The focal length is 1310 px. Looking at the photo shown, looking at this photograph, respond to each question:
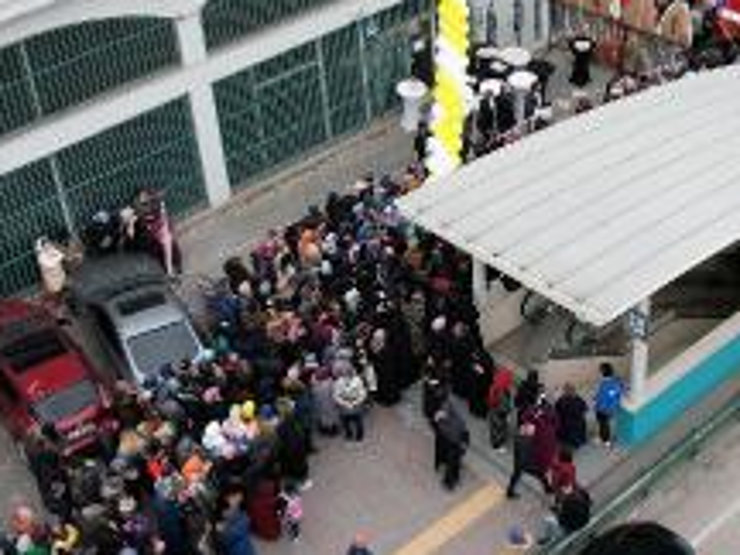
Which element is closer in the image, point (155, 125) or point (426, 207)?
point (426, 207)

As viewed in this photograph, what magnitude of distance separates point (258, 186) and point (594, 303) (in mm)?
9992

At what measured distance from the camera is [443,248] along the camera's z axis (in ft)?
68.8

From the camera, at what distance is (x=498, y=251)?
17.8 meters

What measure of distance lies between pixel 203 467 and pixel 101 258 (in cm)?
619

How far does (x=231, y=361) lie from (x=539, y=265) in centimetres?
445

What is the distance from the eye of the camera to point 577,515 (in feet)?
53.7

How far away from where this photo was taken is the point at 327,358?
18.8 metres

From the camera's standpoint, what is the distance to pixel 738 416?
18368 mm

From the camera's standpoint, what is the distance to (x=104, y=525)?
1615cm

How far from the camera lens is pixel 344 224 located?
2164 centimetres

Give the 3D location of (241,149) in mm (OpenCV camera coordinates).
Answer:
(-2321, -2366, 24526)

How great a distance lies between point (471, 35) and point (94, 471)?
13.6m

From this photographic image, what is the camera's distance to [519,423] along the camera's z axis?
1797cm

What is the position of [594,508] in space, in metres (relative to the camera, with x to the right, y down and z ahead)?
(2.99, 3.07, 17.19)

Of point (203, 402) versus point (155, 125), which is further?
point (155, 125)

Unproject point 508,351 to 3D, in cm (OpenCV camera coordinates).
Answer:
(214, 113, 1992)

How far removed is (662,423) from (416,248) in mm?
4980

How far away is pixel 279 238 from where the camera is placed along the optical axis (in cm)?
2210

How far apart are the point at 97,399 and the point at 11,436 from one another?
1771mm
